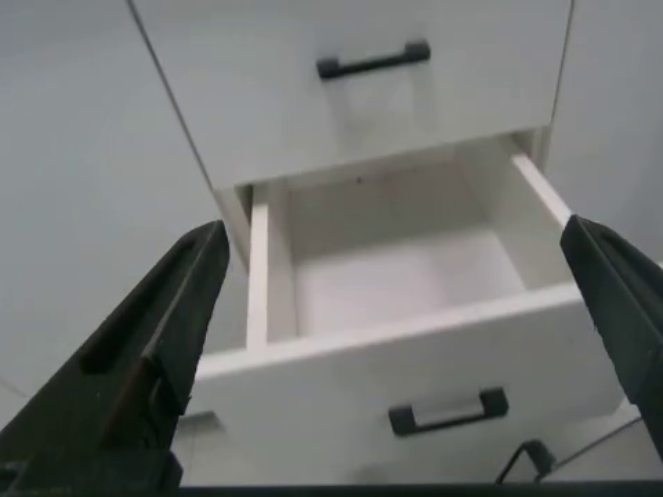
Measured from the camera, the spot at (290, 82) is 432 millimetres away.
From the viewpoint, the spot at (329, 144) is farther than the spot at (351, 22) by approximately 78 millimetres.
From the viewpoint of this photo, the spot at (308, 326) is 565 millimetres away.
